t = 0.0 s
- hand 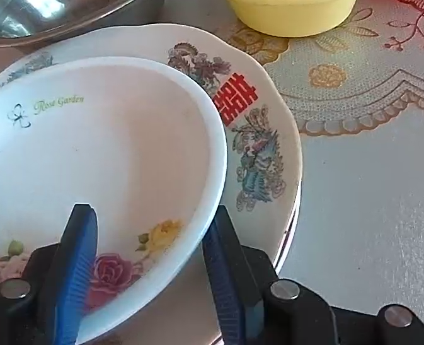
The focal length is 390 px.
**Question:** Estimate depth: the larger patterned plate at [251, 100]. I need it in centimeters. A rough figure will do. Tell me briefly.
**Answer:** Depth: 16 cm.

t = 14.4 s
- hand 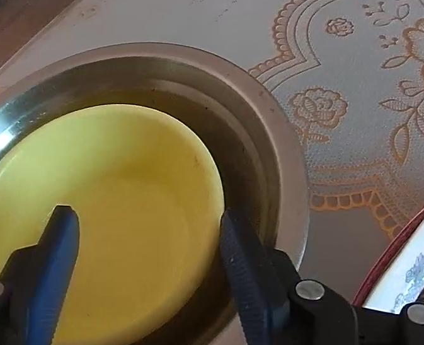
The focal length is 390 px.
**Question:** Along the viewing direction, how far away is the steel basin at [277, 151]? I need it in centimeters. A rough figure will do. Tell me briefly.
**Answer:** 14 cm from the camera.

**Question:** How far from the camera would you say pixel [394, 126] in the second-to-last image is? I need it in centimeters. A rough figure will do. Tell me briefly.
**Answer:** Around 18 cm.

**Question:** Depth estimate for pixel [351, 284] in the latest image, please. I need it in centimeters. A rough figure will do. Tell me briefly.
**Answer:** Roughly 16 cm.

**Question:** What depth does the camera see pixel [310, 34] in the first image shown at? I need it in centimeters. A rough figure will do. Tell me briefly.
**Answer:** It's 23 cm away.

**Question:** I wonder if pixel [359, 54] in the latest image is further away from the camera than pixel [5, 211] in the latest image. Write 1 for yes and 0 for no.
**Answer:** 1

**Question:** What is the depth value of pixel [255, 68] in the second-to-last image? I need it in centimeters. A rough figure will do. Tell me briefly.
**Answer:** About 17 cm from the camera.

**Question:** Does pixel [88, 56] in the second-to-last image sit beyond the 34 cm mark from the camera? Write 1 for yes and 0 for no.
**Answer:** 0

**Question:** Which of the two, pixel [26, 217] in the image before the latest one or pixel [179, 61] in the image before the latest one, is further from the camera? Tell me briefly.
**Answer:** pixel [179, 61] in the image before the latest one

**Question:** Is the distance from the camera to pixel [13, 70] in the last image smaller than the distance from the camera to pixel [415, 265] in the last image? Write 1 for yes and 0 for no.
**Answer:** 0

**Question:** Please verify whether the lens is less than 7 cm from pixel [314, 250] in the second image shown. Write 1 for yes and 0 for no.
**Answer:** 0

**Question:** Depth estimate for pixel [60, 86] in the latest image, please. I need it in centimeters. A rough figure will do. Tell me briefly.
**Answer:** I'd estimate 19 cm.

